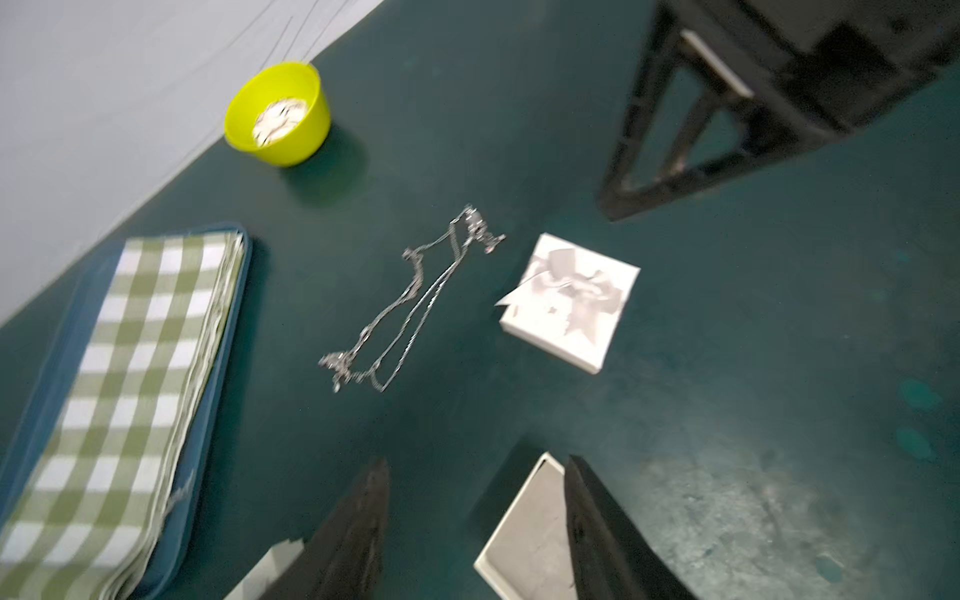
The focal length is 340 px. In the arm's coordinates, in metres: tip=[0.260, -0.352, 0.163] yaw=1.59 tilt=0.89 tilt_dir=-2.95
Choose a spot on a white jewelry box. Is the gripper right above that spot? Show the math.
White jewelry box: pixel (568, 298)
Spot straight below the gripper: (522, 458)
Offset right in the picture ~ 0.041 m
Offset up in the picture ~ 0.099 m
Picture right, in the arm's axes = (cos(yaw), sin(yaw)) = (cos(1.59), sin(1.59)) = (-0.019, 1.000)
Picture up, in the arm's axes = (-sin(yaw), cos(yaw)) = (-1.000, -0.019)
Move = offset right * picture right + offset up * picture up = 0.041 * (-0.019, 1.000) + 0.099 * (-1.000, -0.019) = (-0.100, 0.039) m
New position = tip + move = (0.260, -0.352) + (-0.100, 0.039) = (0.160, -0.313) m
Distance to move = sqrt((-0.100)**2 + 0.039**2) = 0.107 m
Lined up (within 0.02 m)? 0.107 >= 0.02, so no
